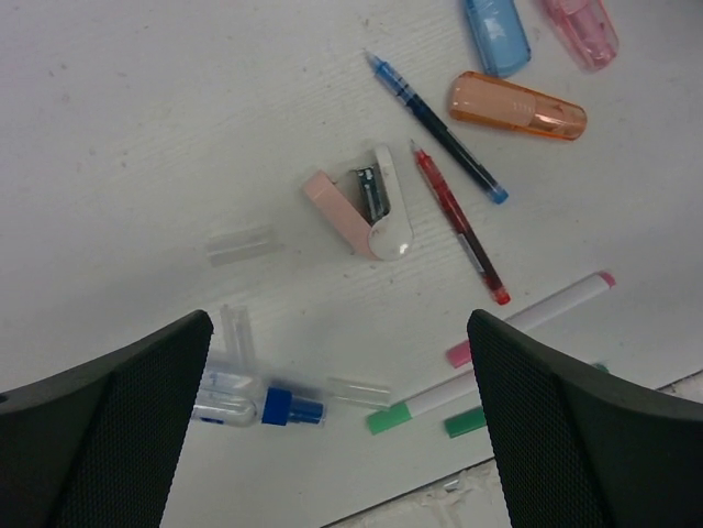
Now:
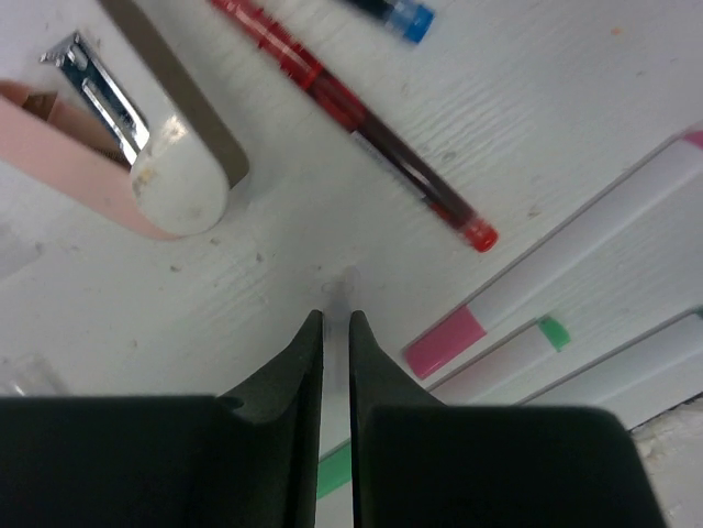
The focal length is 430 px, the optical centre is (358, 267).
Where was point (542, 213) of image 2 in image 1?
[531, 294]
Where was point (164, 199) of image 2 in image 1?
[383, 242]
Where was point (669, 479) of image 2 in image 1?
hidden
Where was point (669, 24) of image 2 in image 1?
[598, 224]
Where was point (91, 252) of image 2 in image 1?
[307, 256]
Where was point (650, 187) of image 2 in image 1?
[582, 293]
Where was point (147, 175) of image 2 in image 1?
[380, 229]
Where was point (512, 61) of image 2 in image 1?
[533, 221]
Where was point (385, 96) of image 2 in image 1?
[476, 221]
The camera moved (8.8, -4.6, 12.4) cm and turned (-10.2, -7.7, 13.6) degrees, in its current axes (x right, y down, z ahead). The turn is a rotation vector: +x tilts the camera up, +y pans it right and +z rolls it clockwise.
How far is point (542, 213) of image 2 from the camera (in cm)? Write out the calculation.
Match in image 1: (531, 294)
Lens distortion: small
With the camera's turn undone = (531, 294) rotated by (10.2, 7.7, -13.6) degrees = (597, 165)
Disparity in x = 597 - 542 = 55 px
Pixels from centre = 597 - 358 = 239 px
Depth = (focal length * move right - pixels from centre * move ahead) / disparity = (430 * 8.8 - 239 * 12.4) / 55 = (3784 - 2963.6) / 55 = 820.4 / 55 = 14.9 cm
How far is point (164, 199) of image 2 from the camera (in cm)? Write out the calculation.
Match in image 1: (383, 242)
Lens distortion: small
With the camera's turn undone = (383, 242) rotated by (10.2, 7.7, -13.6) degrees = (427, 151)
Disparity in x = 427 - 164 = 263 px
Pixels from centre = 427 - 358 = 69 px
Depth = (focal length * move right - pixels from centre * move ahead) / disparity = (430 * 8.8 - 69 * 12.4) / 263 = (3784 - 855.6) / 263 = 2928.4 / 263 = 11.1 cm
